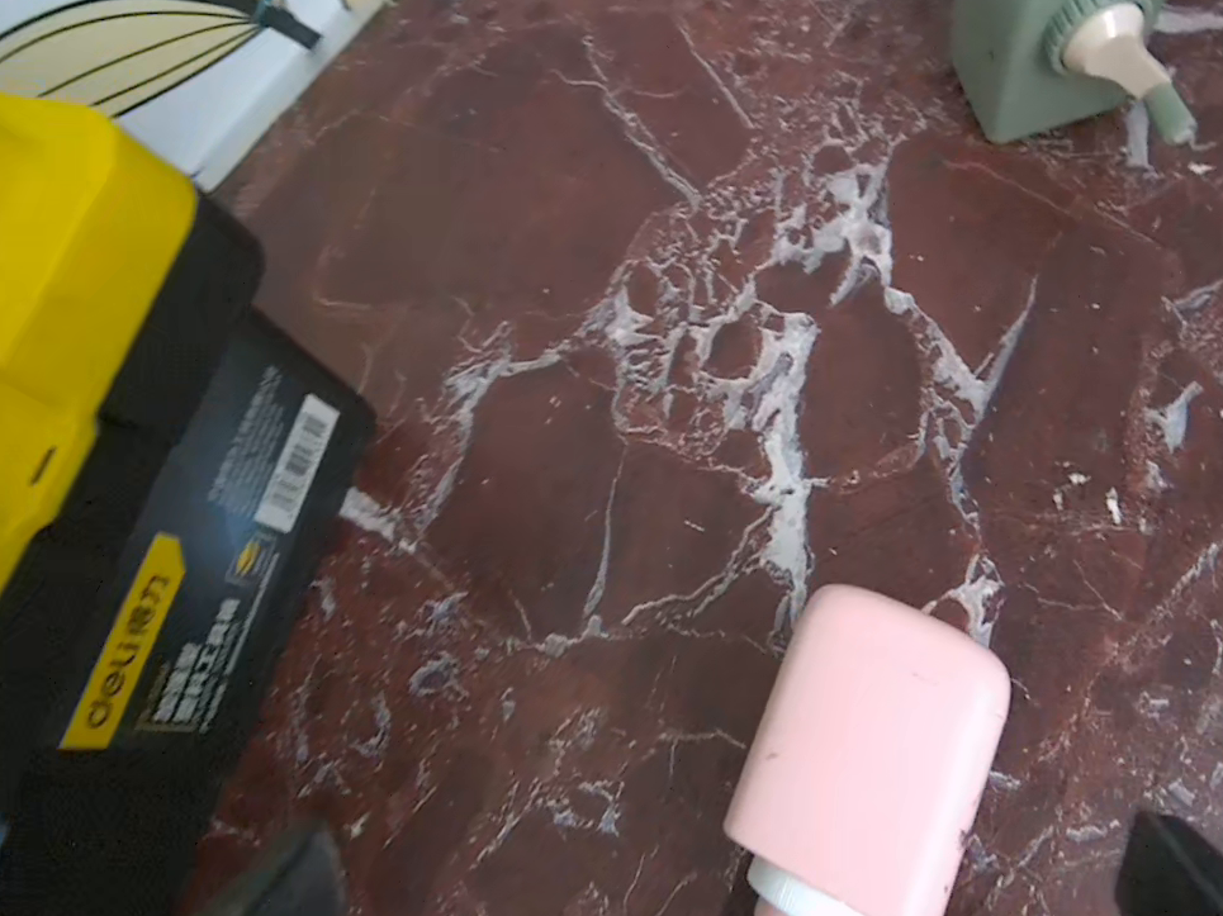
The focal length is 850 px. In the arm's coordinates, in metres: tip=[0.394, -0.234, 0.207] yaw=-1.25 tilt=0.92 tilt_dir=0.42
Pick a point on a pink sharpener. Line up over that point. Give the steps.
Pink sharpener: at (872, 774)
Going straight down, the gripper lands at: (796, 822)
Offset right in the picture ≈ 0.019 m
Offset up in the picture ≈ 0.009 m
Picture right, in the arm's axes = (cos(yaw), sin(yaw)) = (cos(-1.25), sin(-1.25)) = (0.315, -0.949)
Picture up, in the arm's axes = (-sin(yaw), cos(yaw)) = (0.949, 0.315)
Move = offset right · picture right + offset up · picture up = 0.019 · (0.315, -0.949) + 0.009 · (0.949, 0.315) = (0.015, -0.015) m
New position = tip + move = (0.394, -0.234) + (0.015, -0.015) = (0.409, -0.249) m
Distance to move = √(0.015² + (-0.015)²) = 0.021 m
Lined up before moving (within 0.02 m)? 0.021 ≥ 0.02, so no
